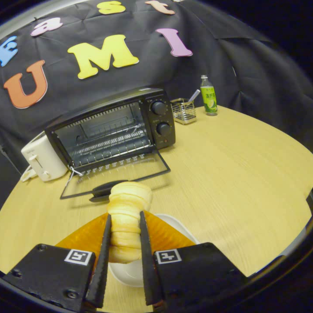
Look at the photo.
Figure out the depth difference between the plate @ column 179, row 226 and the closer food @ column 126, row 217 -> 67 millimeters
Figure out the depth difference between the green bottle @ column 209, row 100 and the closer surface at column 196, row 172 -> 212 millimeters
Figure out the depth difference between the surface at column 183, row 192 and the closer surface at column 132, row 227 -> 145 millimeters
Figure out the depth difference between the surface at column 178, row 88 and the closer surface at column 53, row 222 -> 486 millimeters
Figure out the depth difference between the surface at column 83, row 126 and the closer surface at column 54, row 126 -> 214 millimeters
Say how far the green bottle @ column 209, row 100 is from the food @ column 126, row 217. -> 560 millimeters
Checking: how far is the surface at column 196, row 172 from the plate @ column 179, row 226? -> 141 millimeters
